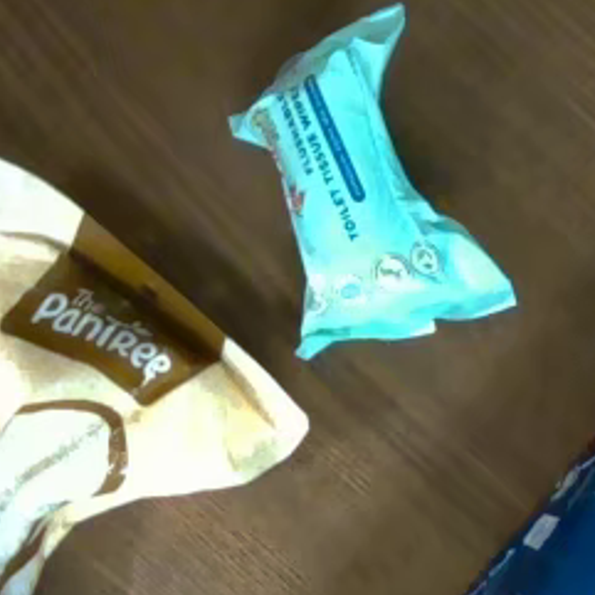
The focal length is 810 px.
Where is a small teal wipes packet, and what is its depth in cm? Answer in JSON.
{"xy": [401, 272], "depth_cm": 28.2}
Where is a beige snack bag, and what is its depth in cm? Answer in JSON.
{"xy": [122, 411], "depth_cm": 27.1}
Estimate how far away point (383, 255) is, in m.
0.281
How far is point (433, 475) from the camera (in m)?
0.325
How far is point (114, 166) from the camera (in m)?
0.319
